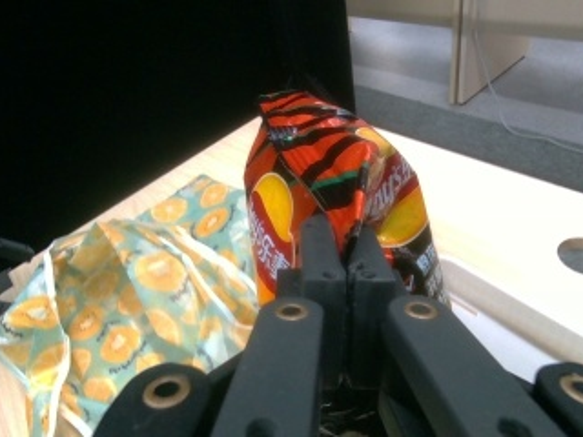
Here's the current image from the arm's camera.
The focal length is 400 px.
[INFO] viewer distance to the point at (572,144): 137.0cm.
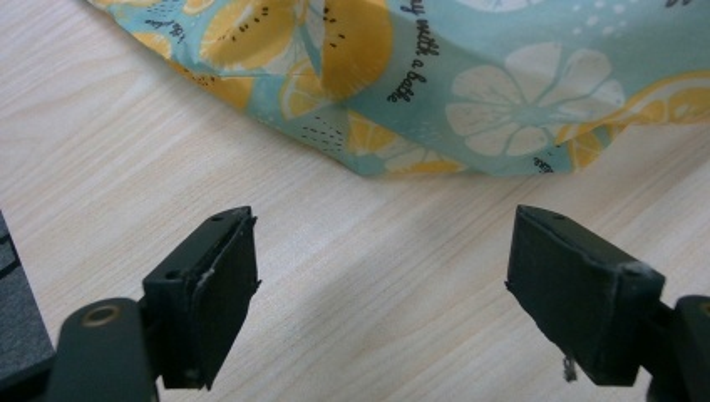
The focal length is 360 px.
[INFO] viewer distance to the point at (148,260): 15.2cm.
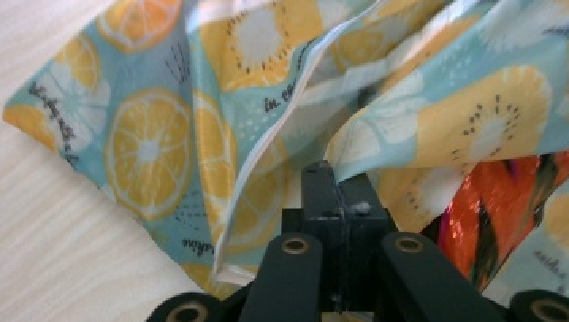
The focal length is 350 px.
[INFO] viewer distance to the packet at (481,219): 12.0cm.
